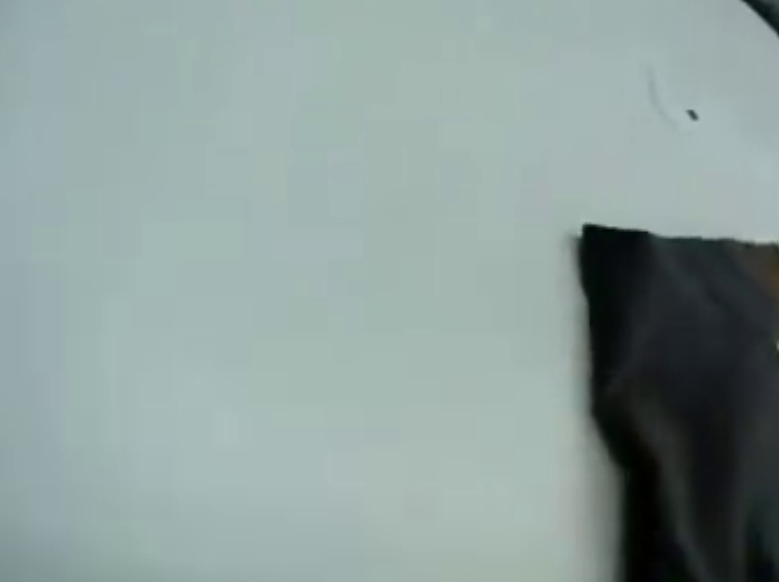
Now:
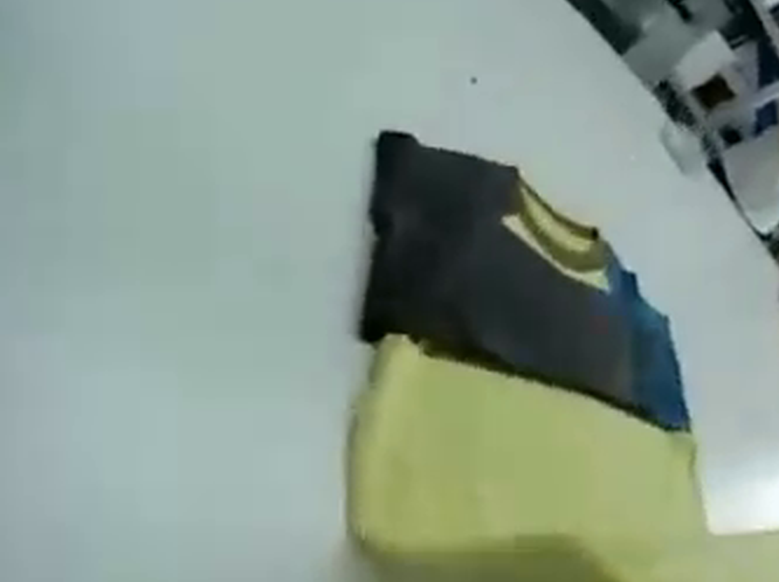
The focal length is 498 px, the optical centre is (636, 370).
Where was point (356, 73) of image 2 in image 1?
[514, 114]
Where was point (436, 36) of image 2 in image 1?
[619, 38]
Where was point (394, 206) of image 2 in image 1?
[638, 400]
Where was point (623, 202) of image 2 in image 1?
out of view
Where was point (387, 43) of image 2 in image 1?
[552, 54]
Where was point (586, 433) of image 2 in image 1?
out of view
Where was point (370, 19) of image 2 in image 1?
[517, 17]
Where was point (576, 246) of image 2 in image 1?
out of view
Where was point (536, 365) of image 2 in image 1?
out of view
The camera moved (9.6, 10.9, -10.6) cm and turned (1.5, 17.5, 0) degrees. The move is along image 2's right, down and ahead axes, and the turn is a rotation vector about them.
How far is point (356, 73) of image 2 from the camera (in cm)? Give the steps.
Same point in image 1: (514, 114)
Lens distortion: too large to triangulate
Depth ≈ 25.5 cm
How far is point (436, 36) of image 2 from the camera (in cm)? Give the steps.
Same point in image 1: (619, 38)
Lens distortion: too large to triangulate
Depth ≈ 35.4 cm
